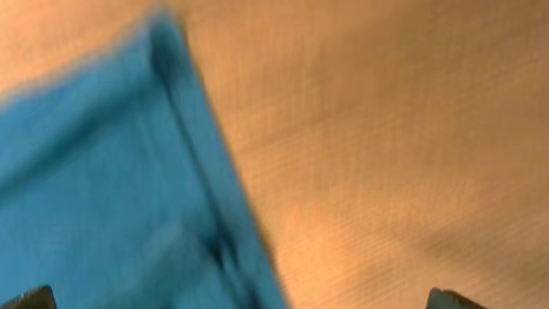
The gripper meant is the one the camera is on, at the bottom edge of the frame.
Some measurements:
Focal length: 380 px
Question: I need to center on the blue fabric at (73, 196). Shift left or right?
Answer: left

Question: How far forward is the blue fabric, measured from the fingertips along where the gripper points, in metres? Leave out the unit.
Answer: 0.136

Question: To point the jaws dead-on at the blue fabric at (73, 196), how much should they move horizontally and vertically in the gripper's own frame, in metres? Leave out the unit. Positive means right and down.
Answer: (-0.111, 0.045)

